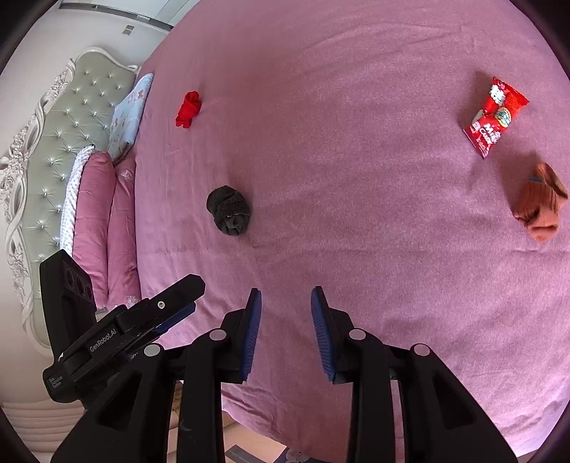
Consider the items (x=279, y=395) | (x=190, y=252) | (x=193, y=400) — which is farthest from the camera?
(x=190, y=252)

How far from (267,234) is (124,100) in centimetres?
138.8

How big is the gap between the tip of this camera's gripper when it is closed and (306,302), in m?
0.150

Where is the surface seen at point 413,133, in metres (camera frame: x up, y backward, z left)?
(0.113, -0.183, -0.138)

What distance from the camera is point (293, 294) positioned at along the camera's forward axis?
0.926ft

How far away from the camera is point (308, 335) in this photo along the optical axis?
26.7 centimetres

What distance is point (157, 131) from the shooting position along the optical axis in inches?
23.83

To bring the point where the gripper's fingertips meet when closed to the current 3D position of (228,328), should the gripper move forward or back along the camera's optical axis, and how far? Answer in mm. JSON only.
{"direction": "back", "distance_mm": 42}

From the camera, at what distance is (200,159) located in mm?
423

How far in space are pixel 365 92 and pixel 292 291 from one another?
0.897 ft

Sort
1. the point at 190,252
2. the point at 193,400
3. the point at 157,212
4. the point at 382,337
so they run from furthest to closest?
the point at 157,212 → the point at 190,252 → the point at 382,337 → the point at 193,400

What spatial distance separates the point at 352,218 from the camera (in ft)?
0.760

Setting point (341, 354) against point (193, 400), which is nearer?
point (193, 400)

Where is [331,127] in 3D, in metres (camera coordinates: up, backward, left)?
(0.138, -0.241, -0.059)

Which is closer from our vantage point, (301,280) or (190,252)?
(301,280)

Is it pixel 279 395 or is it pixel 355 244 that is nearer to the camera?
pixel 355 244

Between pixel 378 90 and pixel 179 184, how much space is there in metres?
0.474

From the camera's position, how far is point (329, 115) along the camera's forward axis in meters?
0.242

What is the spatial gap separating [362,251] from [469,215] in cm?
12.4

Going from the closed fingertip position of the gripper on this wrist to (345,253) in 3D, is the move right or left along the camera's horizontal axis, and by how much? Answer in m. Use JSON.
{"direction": "right", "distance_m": 0.067}

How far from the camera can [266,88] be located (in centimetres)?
30.4

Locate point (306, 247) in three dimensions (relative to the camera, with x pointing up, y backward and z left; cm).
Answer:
(-1.0, -26.9, -2.8)

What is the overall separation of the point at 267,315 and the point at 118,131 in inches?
50.24

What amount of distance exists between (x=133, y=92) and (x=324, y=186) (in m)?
1.300

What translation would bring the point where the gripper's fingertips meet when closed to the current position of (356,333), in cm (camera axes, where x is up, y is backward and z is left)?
(-0.1, 5.1, -2.8)

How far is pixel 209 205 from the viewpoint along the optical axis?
0.316 meters

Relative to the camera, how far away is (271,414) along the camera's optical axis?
0.301 metres
